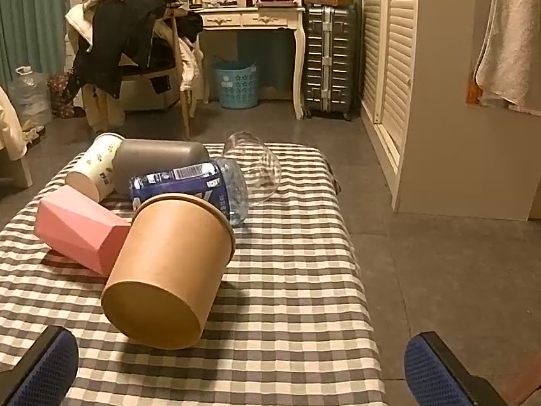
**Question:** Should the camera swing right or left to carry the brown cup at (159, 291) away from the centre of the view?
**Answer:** Right.

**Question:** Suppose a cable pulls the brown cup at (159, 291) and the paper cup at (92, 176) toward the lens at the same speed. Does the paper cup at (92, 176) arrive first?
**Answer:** No.

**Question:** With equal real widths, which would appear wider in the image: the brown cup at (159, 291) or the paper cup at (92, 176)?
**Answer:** The brown cup.

